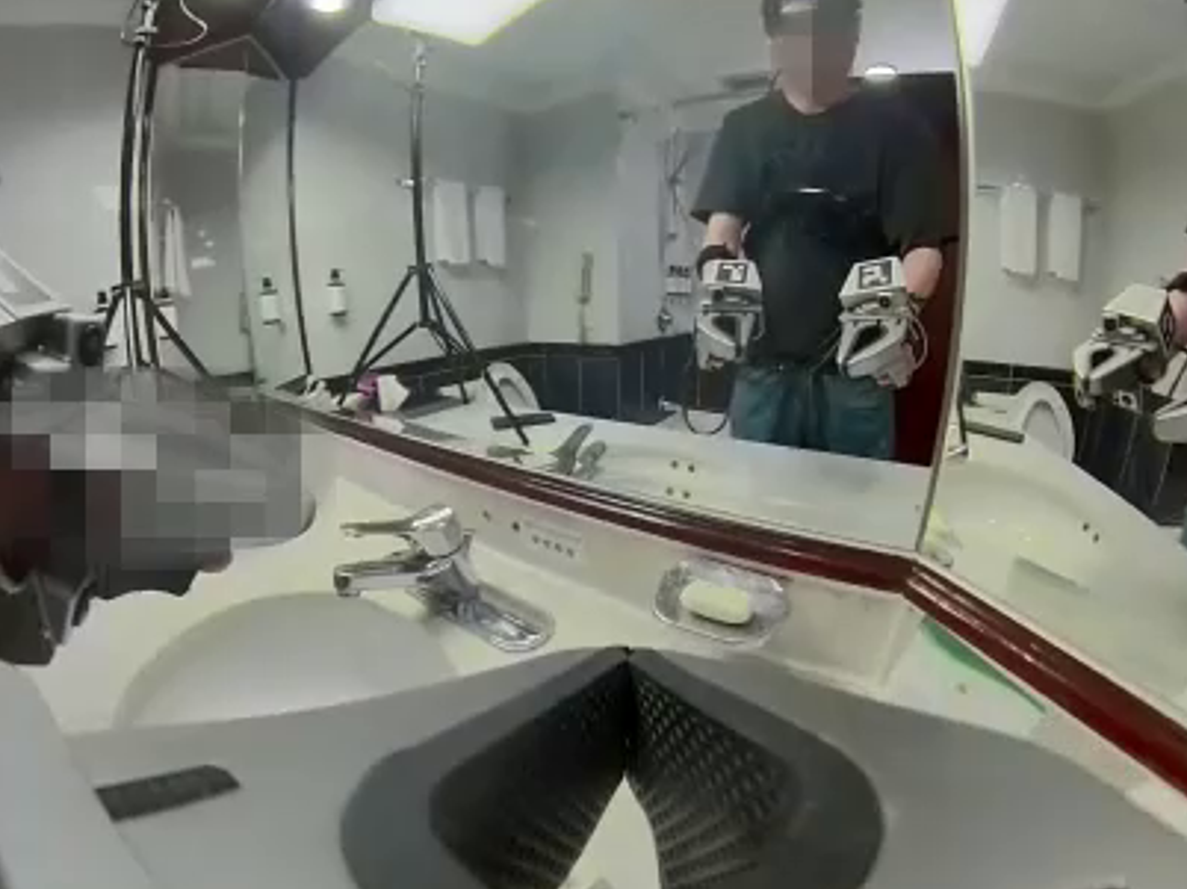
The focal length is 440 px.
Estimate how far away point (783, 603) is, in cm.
33.5
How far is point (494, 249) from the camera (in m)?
1.971
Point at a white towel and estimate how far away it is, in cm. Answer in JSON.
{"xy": [1020, 199], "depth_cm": 141.7}
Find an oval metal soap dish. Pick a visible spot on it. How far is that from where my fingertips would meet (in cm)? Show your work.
Where the fingertips would meet: pixel (607, 631), depth ≈ 10.7 cm
Oval metal soap dish: pixel (763, 592), depth ≈ 34.9 cm
Forward = object depth − fingertip depth = 34.9 − 10.7 = 24.2 cm
Right of the fingertips ≈ 11.4 cm
Down from the fingertips ≈ 8.8 cm
Total distance = √(forward² + right² + down²) = √(24.2² + 11.4² + 8.8²) = 28.2 cm
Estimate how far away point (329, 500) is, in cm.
69.7
